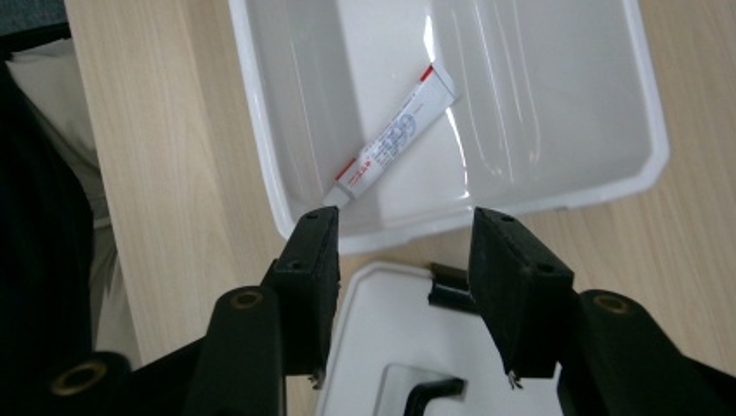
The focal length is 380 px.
Input: Please estimate how far the spot at column 230, row 188 lies from the spot at column 207, row 276. Give it in centimetres. Format: JSON
Output: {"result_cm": 6.7}
Input: Determine whether the spot at column 344, row 30 is located at a distance greater than 37 cm from the camera. Format: JSON
Output: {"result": false}
Input: Please estimate how far the spot at column 728, row 215 lies from the spot at column 344, row 30. Give it in centimetres. Format: JSON
Output: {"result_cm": 34.7}
Input: What distance is the spot at column 386, row 151 from the camera at? Give it in centimetres. Format: JSON
Output: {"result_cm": 28.1}
Input: From the spot at column 387, row 103, how far is the spot at column 150, row 337? Give it in centimetres. Format: JSON
Output: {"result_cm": 24.8}
